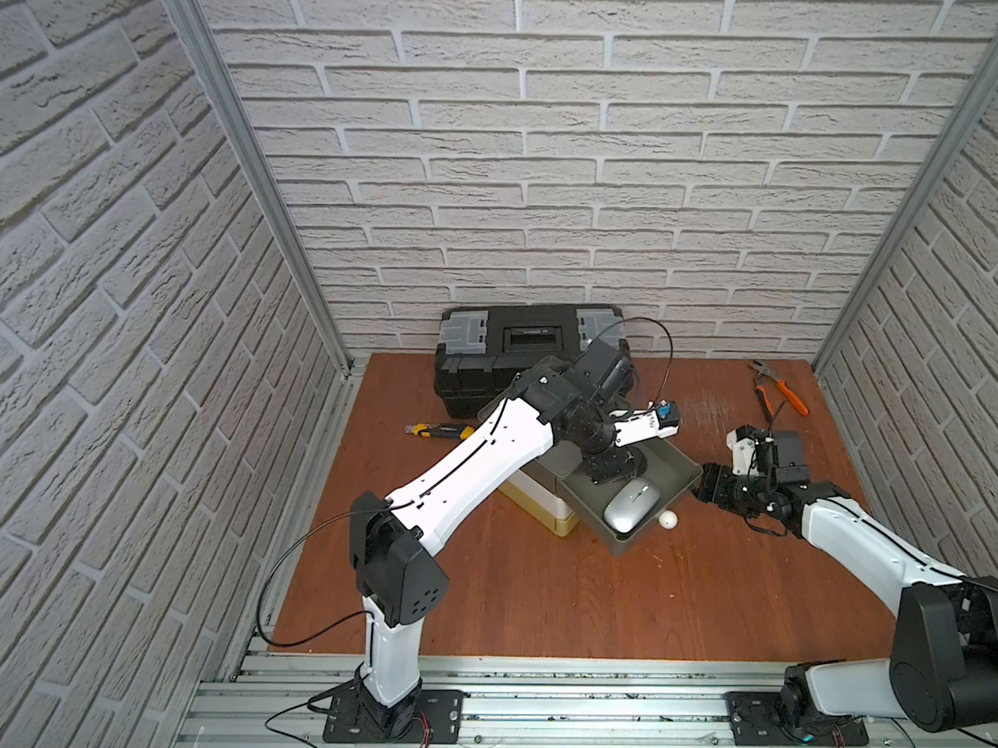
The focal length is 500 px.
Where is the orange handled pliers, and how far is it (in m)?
(760, 375), 1.207 m
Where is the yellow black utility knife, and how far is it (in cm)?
(424, 430), 108.7 cm
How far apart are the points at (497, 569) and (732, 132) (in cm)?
86.7
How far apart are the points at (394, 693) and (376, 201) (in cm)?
83.7
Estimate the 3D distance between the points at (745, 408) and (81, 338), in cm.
113.8
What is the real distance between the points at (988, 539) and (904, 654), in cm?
47.6
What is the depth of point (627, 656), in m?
0.822
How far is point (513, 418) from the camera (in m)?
0.536
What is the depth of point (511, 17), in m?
0.724
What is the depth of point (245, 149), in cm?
84.6
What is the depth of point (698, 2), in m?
0.711
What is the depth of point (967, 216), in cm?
82.4
